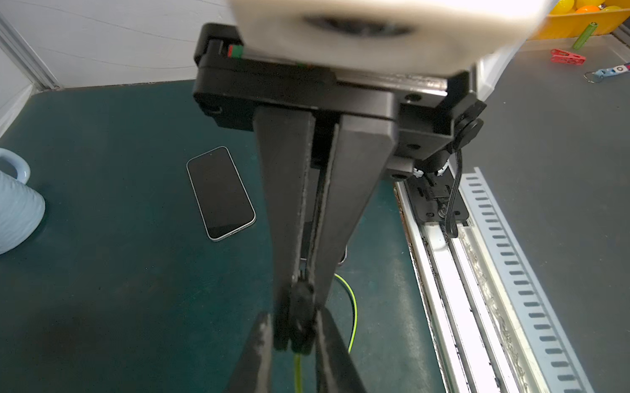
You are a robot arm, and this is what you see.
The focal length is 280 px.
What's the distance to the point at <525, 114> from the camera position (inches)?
20.0 inches

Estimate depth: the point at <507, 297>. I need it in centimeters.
36.0 centimeters

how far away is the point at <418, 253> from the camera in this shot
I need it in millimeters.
385 millimeters

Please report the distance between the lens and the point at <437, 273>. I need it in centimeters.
37.4 centimeters

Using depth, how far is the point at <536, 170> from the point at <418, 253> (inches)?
9.1 inches

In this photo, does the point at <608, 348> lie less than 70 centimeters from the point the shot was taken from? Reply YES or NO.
YES

